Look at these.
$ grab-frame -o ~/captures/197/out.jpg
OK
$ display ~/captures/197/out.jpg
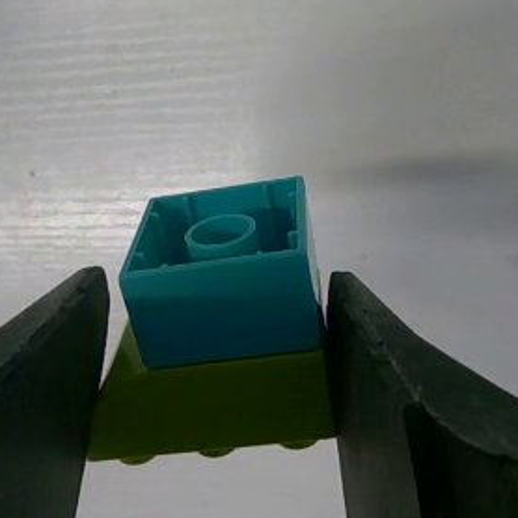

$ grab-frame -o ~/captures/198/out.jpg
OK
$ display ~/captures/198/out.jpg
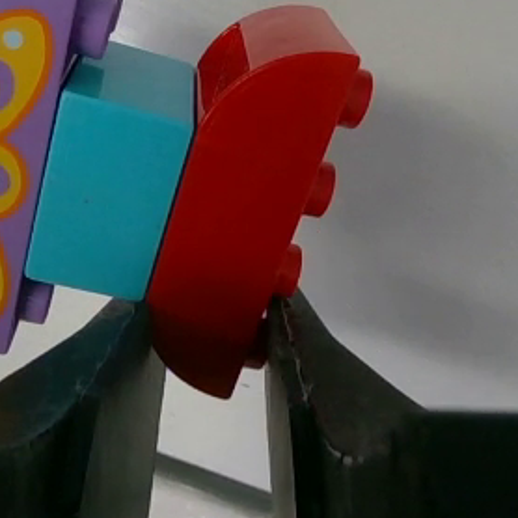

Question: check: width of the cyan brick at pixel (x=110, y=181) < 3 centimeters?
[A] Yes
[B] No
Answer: [A] Yes

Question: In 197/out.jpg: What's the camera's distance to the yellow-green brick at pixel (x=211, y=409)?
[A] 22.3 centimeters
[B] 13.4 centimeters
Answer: [B] 13.4 centimeters

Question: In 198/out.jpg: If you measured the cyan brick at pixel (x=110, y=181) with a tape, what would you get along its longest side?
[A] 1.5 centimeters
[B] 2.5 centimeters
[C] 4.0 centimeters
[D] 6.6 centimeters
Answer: [C] 4.0 centimeters

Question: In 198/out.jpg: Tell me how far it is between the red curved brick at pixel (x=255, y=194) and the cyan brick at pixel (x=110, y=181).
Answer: 2.2 centimeters

